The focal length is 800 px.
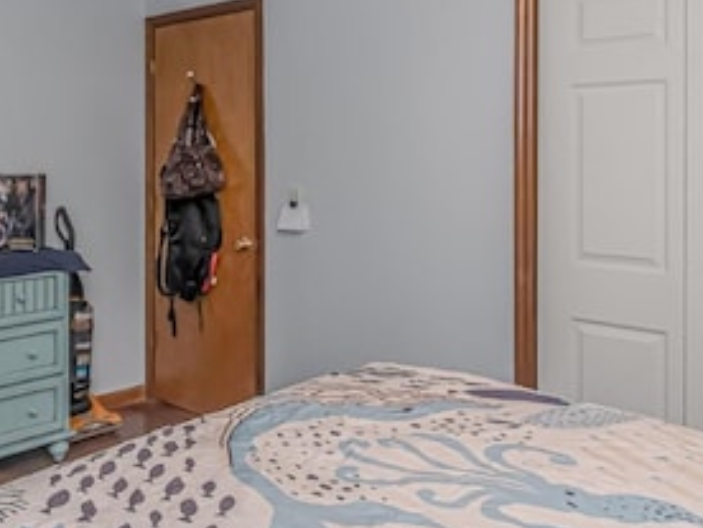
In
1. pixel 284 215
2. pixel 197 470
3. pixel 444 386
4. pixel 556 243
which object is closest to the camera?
pixel 197 470

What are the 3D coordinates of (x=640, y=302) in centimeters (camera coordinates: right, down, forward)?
(89, 10, 280)

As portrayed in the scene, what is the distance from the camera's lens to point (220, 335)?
3896mm

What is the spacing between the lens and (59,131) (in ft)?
12.0

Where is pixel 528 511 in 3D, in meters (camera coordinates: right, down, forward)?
(0.27, 0.39, 1.45)

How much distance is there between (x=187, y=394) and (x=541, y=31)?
2.42 metres

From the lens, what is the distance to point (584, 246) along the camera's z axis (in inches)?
113

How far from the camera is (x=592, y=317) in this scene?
2.89 metres

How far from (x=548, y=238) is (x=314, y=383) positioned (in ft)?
3.76

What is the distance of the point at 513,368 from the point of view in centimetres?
302

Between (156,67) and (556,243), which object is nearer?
(556,243)

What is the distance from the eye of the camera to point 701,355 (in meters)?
2.73

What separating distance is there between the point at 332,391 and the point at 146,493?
73cm

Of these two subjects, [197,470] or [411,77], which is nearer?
[197,470]

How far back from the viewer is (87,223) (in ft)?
12.7

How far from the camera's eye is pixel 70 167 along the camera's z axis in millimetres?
3732

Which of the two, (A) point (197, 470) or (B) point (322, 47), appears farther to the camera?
(B) point (322, 47)

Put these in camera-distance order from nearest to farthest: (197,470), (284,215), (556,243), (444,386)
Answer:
(197,470) → (444,386) → (556,243) → (284,215)

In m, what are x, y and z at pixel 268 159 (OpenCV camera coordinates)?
(-0.38, -0.47, 3.59)

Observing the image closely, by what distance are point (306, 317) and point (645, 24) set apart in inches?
68.4

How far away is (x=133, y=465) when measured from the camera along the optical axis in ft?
5.01

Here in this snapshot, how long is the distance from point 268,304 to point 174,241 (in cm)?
61

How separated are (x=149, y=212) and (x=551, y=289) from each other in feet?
6.93
